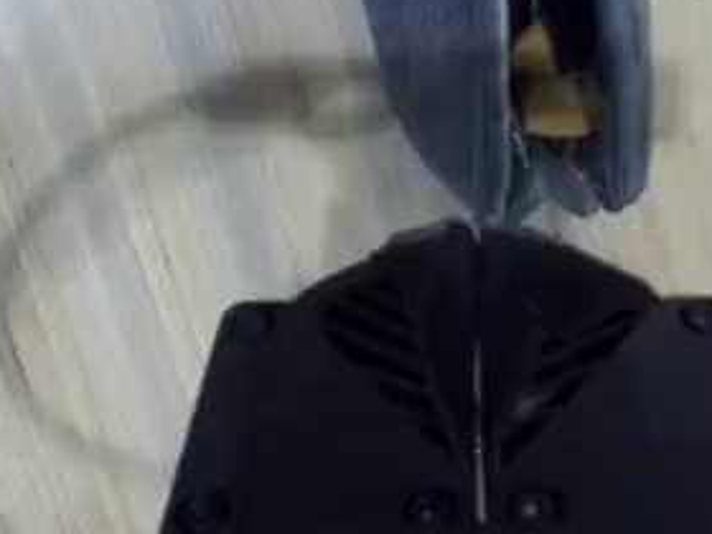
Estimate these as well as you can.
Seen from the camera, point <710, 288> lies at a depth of 13.7 inches.
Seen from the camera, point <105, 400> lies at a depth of 14.2 inches.
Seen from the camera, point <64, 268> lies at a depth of 13.7 inches.
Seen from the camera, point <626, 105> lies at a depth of 9.8 inches.
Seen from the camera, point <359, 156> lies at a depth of 13.3 inches.
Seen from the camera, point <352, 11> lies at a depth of 12.8 inches.
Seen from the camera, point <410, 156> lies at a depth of 13.3 inches.
